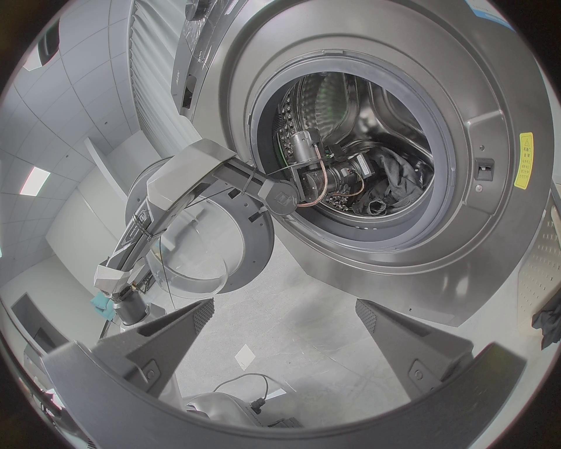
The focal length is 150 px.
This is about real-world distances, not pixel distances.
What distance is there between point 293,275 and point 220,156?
2.126 ft

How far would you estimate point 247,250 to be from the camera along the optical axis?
41.5 centimetres

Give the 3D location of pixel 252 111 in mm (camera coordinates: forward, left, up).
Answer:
(197, 44, 173)

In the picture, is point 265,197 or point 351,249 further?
point 351,249

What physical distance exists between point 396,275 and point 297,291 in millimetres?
466

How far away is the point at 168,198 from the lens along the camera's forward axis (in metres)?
0.190

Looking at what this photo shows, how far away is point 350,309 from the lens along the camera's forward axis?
0.461 metres

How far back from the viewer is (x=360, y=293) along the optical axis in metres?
0.435

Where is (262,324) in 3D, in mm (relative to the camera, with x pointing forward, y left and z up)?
(596, 81, -445)

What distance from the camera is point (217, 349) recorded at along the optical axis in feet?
1.911

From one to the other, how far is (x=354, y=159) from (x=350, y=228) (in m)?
0.149

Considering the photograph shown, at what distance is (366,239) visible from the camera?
269 millimetres

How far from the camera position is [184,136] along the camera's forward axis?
4.707ft

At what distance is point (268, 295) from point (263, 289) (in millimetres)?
55

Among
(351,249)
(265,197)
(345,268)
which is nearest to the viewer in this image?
(265,197)

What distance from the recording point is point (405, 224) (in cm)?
20.8

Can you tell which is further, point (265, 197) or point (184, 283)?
point (184, 283)

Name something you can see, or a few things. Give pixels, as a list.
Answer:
- door seal [444, 176]
